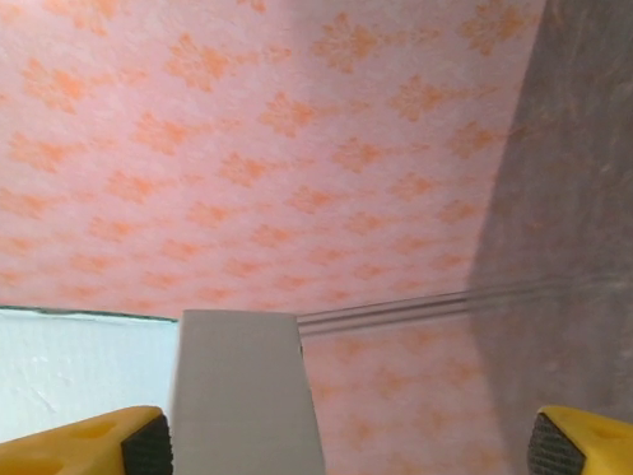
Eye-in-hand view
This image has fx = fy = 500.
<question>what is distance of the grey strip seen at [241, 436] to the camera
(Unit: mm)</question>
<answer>134</answer>
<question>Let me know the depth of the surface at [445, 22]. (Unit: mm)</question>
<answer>399</answer>
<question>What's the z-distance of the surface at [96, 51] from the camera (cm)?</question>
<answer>40.3</answer>
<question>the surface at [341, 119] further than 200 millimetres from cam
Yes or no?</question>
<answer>Yes.</answer>
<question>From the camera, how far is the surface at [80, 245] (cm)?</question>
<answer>64.4</answer>
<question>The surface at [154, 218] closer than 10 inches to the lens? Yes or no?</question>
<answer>No.</answer>
